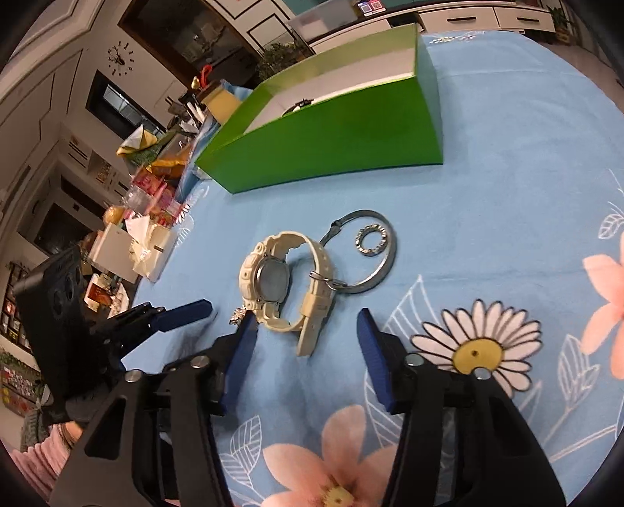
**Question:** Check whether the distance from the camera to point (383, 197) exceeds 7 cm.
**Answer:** Yes.

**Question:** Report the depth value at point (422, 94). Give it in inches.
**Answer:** About 4 in.

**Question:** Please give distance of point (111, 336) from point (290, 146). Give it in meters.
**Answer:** About 0.22 m.

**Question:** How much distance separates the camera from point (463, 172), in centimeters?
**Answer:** About 14 cm.

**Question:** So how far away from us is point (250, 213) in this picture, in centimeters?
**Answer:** About 26 cm.

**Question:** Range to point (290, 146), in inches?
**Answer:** About 8 in.

